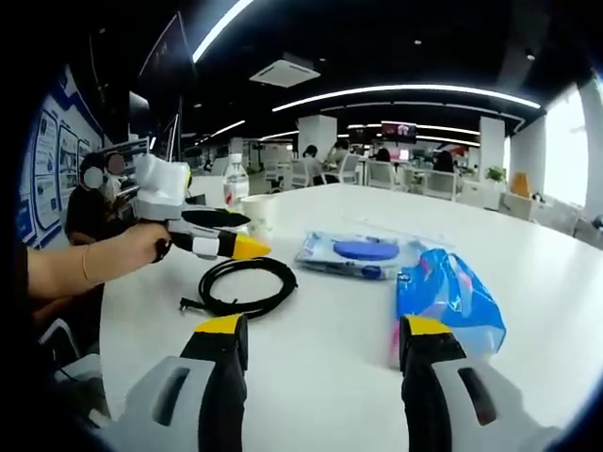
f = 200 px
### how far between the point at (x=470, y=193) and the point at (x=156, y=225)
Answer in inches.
128.1 inches or so.

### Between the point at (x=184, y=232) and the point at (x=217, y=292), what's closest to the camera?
The point at (x=184, y=232) is closer to the camera.

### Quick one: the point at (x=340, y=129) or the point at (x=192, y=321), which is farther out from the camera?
My answer is the point at (x=340, y=129).

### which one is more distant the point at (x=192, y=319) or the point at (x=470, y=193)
The point at (x=470, y=193), I'd say.

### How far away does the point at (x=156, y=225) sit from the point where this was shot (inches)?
7.1 inches.

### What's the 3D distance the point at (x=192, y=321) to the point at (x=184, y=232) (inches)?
Estimated: 4.1 inches.

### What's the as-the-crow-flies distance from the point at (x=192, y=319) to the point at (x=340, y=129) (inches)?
That's roughly 222.6 inches.

